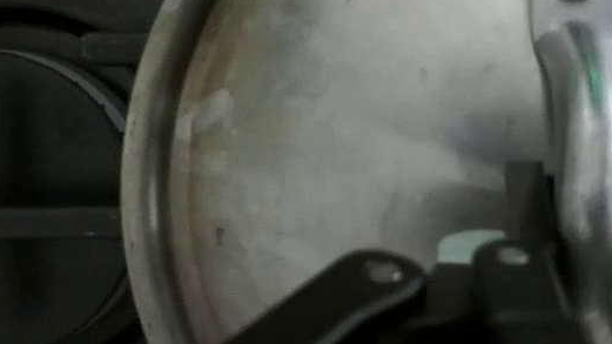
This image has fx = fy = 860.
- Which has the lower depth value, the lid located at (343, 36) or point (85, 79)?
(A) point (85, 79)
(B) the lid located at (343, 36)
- B
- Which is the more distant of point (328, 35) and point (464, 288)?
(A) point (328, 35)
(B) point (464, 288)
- A
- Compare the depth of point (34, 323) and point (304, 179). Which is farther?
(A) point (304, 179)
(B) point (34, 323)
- B
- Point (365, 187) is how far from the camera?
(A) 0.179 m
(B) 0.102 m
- A
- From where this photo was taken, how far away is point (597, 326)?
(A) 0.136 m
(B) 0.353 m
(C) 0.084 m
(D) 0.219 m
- A
